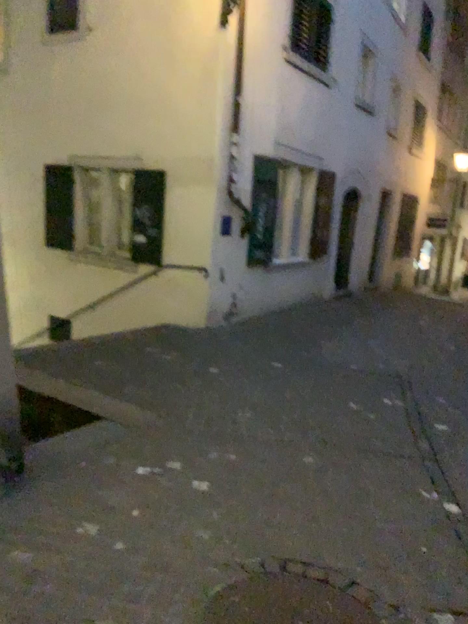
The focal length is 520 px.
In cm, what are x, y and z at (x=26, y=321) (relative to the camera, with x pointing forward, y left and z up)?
(302, 120, -10)

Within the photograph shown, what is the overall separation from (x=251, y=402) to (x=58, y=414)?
5.40ft

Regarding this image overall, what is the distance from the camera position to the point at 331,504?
300 cm

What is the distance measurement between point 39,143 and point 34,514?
6.70 ft

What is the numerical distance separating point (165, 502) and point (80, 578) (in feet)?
2.60

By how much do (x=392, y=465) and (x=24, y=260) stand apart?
9.23ft

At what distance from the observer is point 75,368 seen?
4.84 meters

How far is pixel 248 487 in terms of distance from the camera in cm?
309

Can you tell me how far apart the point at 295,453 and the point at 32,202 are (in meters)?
2.41

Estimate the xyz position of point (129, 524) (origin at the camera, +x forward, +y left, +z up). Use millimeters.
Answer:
(2572, 513, -1082)

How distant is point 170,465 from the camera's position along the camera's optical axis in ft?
10.8

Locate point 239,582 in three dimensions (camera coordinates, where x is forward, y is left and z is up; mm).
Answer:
(2129, -24, -1134)

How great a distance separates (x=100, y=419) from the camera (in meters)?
4.08

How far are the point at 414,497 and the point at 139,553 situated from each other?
5.92 ft

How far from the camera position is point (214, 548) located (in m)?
2.42

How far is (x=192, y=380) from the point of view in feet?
16.2

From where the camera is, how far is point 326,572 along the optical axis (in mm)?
2301

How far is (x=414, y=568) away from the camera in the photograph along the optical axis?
2.44 metres
